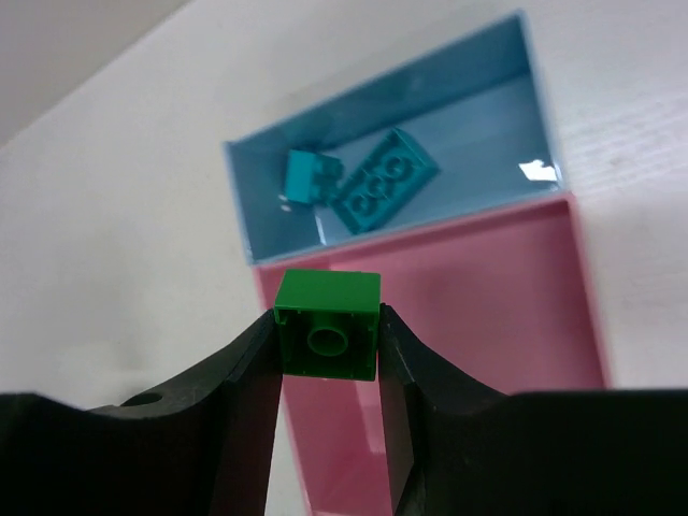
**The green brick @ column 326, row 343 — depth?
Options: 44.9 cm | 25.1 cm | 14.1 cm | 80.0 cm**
14.1 cm

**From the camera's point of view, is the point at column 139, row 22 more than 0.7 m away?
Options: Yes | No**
No

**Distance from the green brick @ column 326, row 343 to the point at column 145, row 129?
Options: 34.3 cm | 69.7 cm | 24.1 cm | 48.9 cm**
34.3 cm

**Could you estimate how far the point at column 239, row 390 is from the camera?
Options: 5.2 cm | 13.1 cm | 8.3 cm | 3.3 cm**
8.3 cm

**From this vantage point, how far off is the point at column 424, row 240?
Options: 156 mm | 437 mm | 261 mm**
261 mm

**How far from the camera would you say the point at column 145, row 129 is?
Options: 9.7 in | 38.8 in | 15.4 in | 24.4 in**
15.4 in

